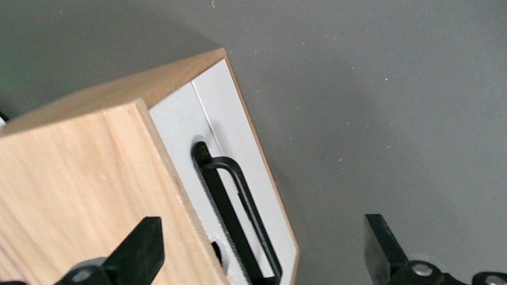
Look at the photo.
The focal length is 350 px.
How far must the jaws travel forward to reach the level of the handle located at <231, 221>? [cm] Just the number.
18.2
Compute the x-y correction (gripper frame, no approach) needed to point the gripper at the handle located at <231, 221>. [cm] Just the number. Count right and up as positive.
(-4.6, -7.0)
